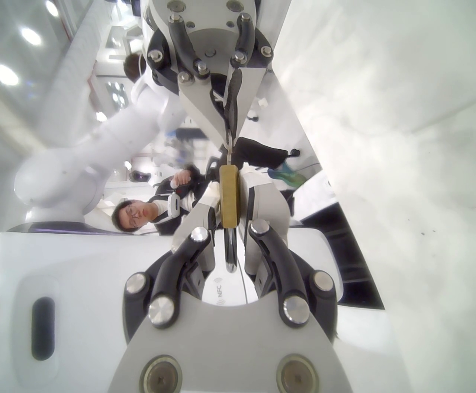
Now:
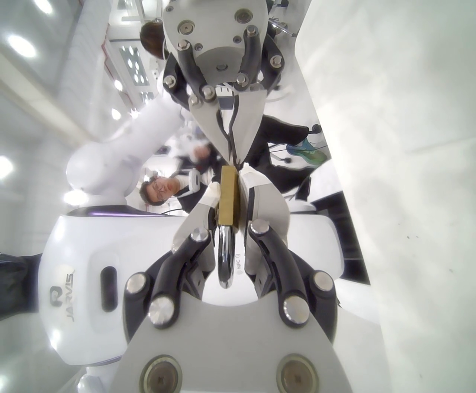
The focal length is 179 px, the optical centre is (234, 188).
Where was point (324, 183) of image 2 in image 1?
[309, 201]
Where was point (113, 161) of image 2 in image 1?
[73, 170]
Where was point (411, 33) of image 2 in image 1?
[389, 19]
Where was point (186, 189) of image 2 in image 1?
[165, 214]
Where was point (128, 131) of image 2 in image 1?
[96, 136]
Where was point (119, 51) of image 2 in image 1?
[105, 85]
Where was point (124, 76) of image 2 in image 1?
[108, 108]
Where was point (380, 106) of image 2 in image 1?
[367, 96]
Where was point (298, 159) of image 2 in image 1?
[279, 182]
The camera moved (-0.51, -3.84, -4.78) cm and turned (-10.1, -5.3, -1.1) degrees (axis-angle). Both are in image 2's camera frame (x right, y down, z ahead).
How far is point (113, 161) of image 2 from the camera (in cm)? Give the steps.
Match in image 1: (73, 170)
Lens distortion: too large to triangulate
Estimated depth ≈ 38.5 cm
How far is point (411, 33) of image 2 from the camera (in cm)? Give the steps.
Match in image 1: (389, 19)
Lens distortion: too large to triangulate
Estimated depth ≈ 16.7 cm
